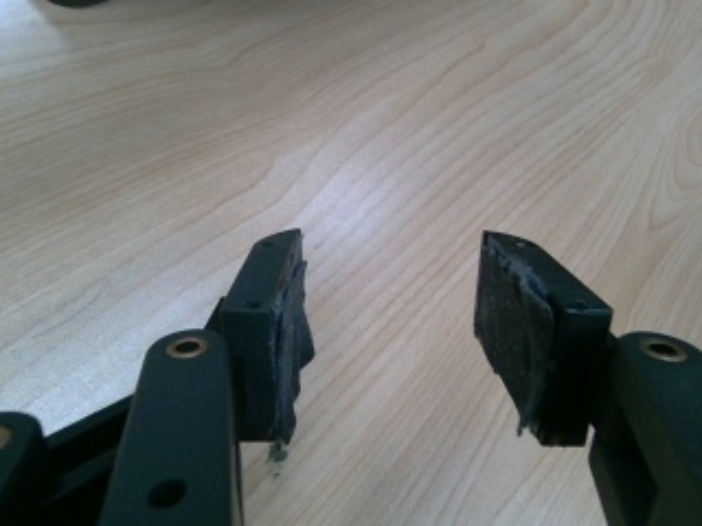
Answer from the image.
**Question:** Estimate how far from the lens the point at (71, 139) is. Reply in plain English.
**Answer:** The point at (71, 139) lies at roughly 6 in from the camera.

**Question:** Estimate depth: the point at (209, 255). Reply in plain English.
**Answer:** Looking through the camera, the point at (209, 255) is about 6 in away.

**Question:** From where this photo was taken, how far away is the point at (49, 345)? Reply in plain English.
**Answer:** The point at (49, 345) has a depth from the camera of 5 in.

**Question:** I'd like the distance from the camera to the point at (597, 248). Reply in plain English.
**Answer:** The scene depth at the point at (597, 248) is 8 in.

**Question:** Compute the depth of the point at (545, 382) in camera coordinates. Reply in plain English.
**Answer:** The scene depth at the point at (545, 382) is 3 in.

